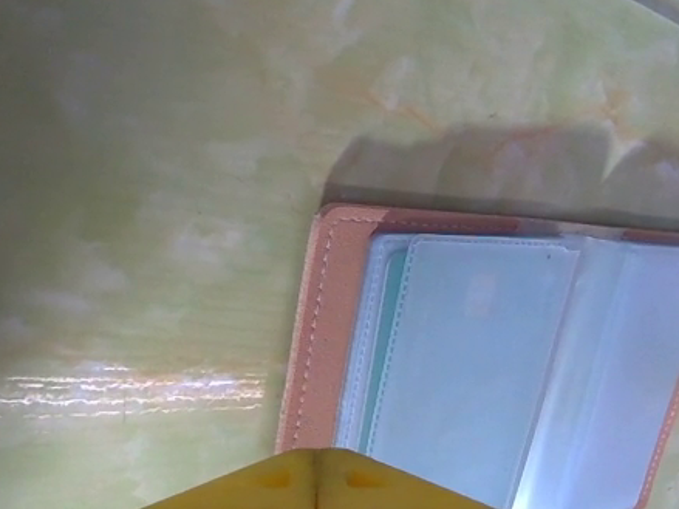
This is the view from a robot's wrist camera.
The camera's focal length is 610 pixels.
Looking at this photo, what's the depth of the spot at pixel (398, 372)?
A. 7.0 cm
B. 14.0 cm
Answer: B
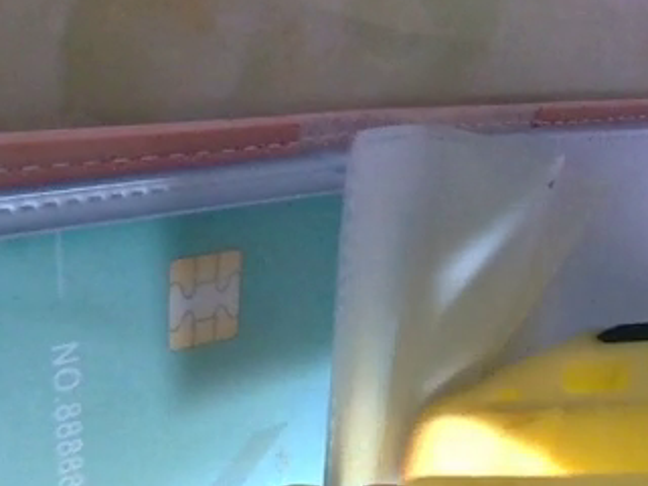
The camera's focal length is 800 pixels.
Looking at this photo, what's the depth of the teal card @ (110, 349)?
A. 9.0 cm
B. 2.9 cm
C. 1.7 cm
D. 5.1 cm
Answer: A
